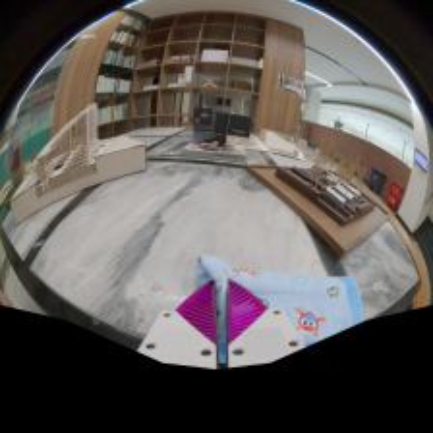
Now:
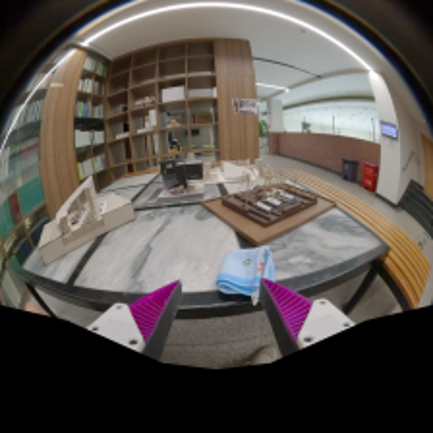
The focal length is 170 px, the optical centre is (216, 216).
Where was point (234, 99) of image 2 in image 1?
[281, 75]
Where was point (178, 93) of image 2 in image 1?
[221, 56]
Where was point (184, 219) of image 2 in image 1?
[222, 183]
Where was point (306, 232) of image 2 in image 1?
[378, 246]
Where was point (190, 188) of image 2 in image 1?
[228, 147]
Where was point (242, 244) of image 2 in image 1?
[319, 247]
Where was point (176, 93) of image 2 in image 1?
[218, 56]
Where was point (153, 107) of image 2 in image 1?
[191, 64]
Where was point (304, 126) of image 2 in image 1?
[337, 125]
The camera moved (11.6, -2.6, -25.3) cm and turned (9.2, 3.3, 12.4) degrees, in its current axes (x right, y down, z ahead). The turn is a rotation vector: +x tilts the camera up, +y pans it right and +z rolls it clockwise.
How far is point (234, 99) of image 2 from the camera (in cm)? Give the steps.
In image 1: (281, 75)
Lens distortion: too large to triangulate
Estimated depth ≈ 245.9 cm
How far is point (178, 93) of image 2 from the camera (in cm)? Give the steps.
In image 1: (221, 56)
Lens distortion: too large to triangulate
Estimated depth ≈ 244.3 cm
